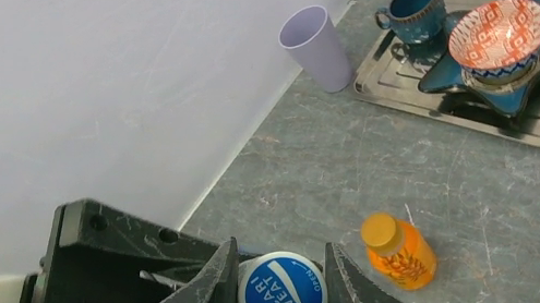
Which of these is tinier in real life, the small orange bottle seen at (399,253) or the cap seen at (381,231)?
the cap

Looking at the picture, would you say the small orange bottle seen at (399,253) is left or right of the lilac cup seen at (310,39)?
right

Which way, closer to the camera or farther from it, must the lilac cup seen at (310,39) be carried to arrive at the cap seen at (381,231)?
closer

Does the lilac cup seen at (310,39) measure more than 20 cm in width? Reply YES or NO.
NO

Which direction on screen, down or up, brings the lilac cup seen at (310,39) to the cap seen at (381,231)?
down

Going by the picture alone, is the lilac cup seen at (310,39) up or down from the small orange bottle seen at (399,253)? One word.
up

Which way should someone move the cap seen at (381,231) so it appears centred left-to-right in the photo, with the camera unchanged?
left

